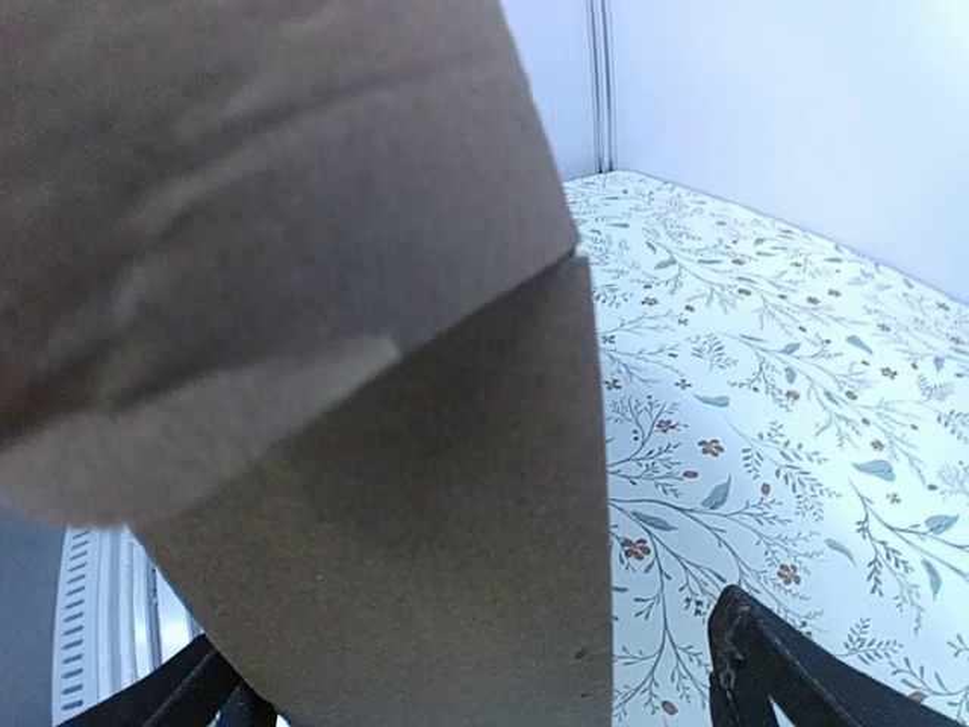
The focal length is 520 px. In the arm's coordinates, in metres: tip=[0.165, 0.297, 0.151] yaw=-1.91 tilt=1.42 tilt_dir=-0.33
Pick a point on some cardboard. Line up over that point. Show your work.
Cardboard: pixel (401, 571)
Spot straight below the gripper: (492, 626)
Offset right in the picture ≈ -0.008 m
Offset up in the picture ≈ -0.011 m (measured in the arm's xy plane; from this camera angle, the point appears above the landing spot)
Picture right, in the arm's axes = (cos(yaw), sin(yaw)) = (cos(-1.91), sin(-1.91)) = (-0.333, -0.943)
Picture up, in the arm's axes = (-sin(yaw), cos(yaw)) = (0.943, -0.333)
Move = offset right · picture right + offset up · picture up = -0.008 · (-0.333, -0.943) + (-0.011) · (0.943, -0.333) = (-0.008, 0.011) m
New position = tip + move = (0.165, 0.297) + (-0.008, 0.011) = (0.157, 0.308) m
Length of the move = √((-0.008)² + 0.011²) = 0.014 m
Lined up to begin with (within 0.02 m)? 0.014 < 0.02, so yes
